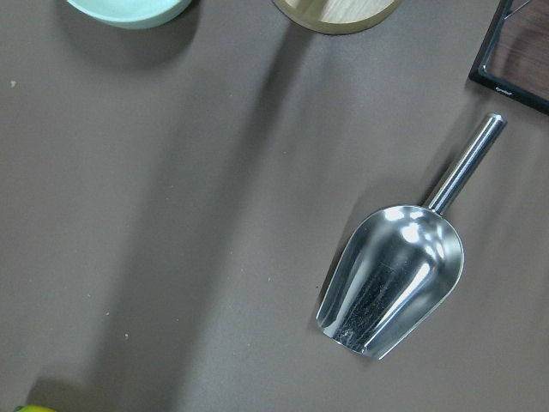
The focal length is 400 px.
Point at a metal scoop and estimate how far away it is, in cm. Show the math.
Location: (401, 262)
Endpoints: (394, 206), (460, 271)
Size in pixels = √((460 - 394)² + (271 - 206)²) = 93 px
Physical size ≈ 7.8 cm
Distance = focal length × physical size / size in pixels = 400 × 7.8 / 93 = 33.5 cm
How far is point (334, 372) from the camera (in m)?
0.37
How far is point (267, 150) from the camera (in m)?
0.37
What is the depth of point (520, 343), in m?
0.38
